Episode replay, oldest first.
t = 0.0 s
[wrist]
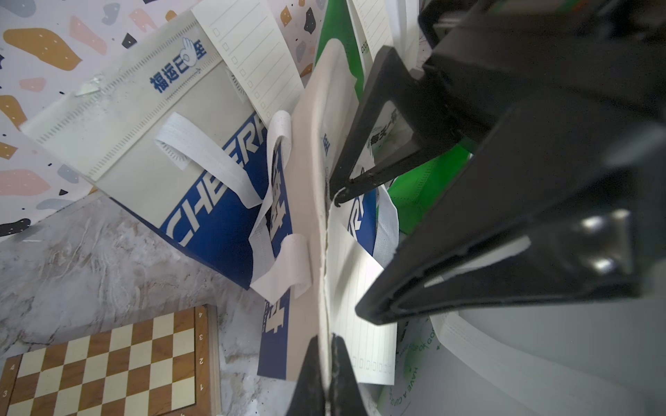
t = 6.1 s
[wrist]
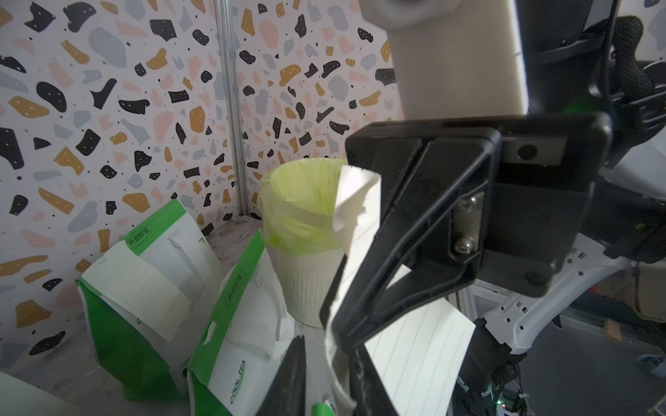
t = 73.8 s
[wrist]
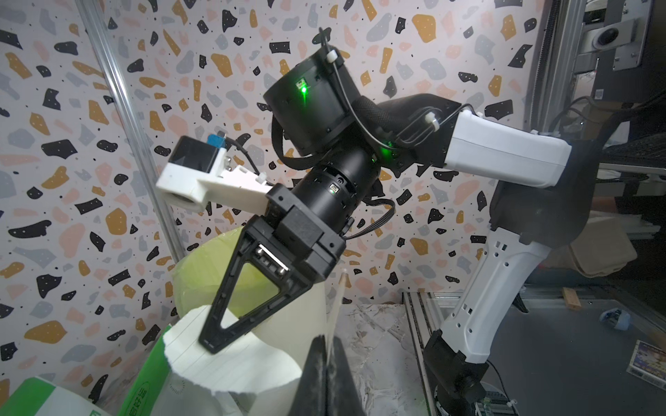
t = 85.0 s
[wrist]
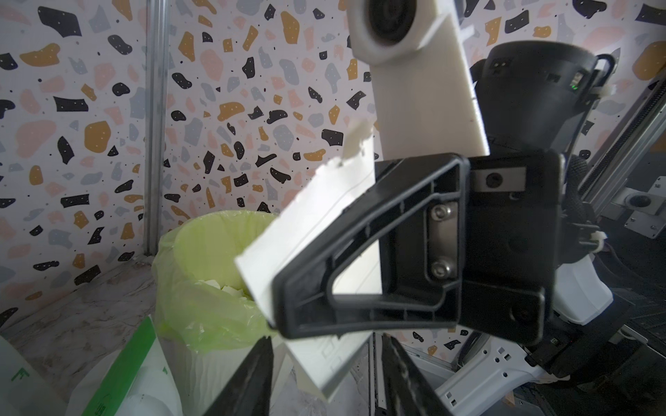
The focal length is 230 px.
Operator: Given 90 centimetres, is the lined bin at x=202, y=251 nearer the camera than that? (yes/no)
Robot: Yes.
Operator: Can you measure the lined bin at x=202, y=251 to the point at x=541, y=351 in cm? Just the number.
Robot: 55.6
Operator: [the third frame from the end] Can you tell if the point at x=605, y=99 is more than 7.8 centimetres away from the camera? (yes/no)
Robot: Yes.
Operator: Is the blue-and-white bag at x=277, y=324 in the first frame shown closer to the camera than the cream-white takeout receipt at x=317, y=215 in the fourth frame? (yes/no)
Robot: No.
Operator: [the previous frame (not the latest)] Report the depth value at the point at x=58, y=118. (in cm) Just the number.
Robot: 50.9
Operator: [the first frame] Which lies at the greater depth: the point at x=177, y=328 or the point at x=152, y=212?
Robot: point at x=177, y=328
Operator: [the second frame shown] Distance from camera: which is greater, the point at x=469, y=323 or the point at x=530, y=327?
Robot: point at x=530, y=327
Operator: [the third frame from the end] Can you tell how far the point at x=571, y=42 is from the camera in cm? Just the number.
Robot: 12.2
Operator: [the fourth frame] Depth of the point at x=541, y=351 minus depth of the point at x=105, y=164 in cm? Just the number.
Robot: -21.1
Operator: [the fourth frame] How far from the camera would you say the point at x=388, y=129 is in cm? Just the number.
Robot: 12.0
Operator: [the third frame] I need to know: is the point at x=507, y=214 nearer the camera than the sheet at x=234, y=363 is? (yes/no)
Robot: No.
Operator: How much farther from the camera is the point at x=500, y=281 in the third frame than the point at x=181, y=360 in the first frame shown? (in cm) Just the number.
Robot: 6.6
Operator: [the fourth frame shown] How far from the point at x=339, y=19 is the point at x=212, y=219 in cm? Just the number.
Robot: 48.7
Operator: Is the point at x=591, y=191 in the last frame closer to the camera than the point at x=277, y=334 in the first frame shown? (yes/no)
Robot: No.
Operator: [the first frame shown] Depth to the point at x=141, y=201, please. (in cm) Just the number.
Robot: 16.4
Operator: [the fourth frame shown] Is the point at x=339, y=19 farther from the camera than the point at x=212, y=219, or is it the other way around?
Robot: point at x=339, y=19
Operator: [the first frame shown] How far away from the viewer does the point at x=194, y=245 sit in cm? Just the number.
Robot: 21.2
